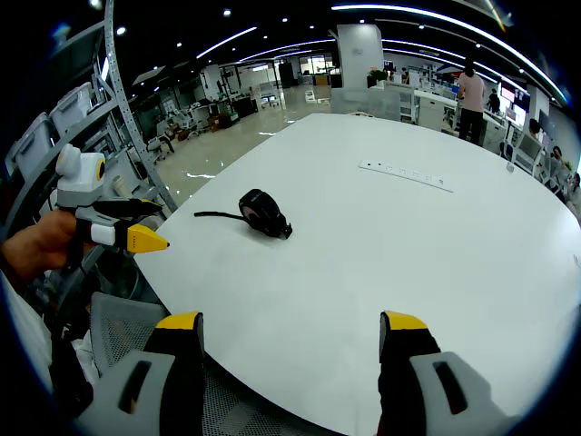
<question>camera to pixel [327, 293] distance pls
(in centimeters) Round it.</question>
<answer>29 cm</answer>
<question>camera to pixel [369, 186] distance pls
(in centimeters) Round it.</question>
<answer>46 cm</answer>
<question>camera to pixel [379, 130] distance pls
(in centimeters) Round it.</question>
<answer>75 cm</answer>
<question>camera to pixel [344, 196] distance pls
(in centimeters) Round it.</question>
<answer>44 cm</answer>
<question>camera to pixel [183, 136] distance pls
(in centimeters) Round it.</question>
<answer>403 cm</answer>
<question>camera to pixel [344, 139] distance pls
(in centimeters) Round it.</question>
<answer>69 cm</answer>
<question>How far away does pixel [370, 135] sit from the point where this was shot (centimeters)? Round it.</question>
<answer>70 cm</answer>
